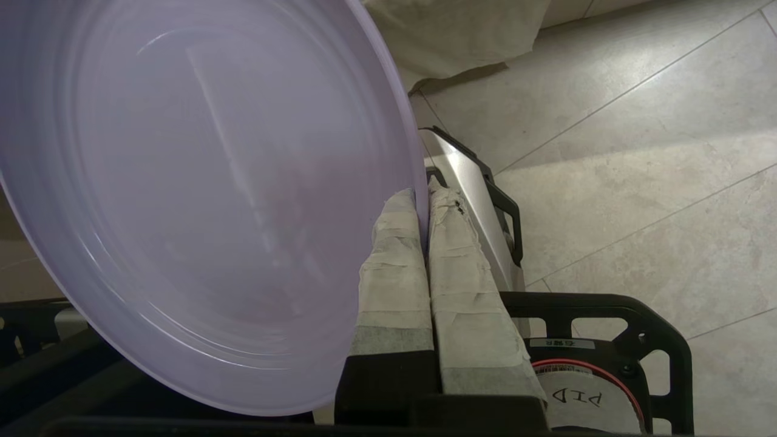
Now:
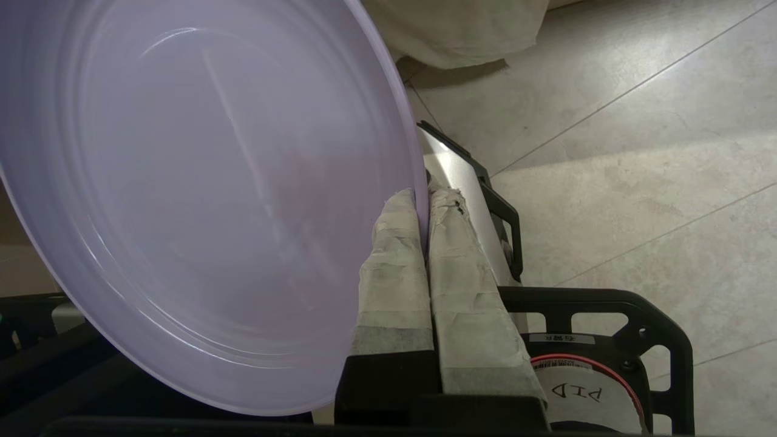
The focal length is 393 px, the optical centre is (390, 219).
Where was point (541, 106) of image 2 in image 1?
[538, 112]
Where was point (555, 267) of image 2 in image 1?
[552, 256]
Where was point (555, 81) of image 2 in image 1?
[550, 90]
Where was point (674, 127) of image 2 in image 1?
[655, 130]
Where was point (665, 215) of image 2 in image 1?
[649, 208]
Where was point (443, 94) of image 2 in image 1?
[450, 102]
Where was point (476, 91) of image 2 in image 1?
[480, 99]
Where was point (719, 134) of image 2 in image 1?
[694, 136]
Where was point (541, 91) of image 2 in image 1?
[537, 99]
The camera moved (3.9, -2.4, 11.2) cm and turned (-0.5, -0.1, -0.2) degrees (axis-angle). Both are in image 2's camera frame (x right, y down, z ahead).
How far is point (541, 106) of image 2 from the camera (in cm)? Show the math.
In image 1: (538, 112)
Lens distortion: small
Without the rotation = (538, 112) rotated by (0.5, 0.1, 0.2) degrees = (540, 109)
Shift in y = 109 - 106 = 3 px, too small to triangulate
Depth ≈ 92.5 cm
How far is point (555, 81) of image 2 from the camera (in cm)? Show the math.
In image 1: (550, 90)
Lens distortion: small
Without the rotation = (550, 90) rotated by (0.5, 0.1, 0.2) degrees = (552, 87)
Shift in y = 87 - 81 = 6 px, too small to triangulate
Depth ≈ 90.2 cm
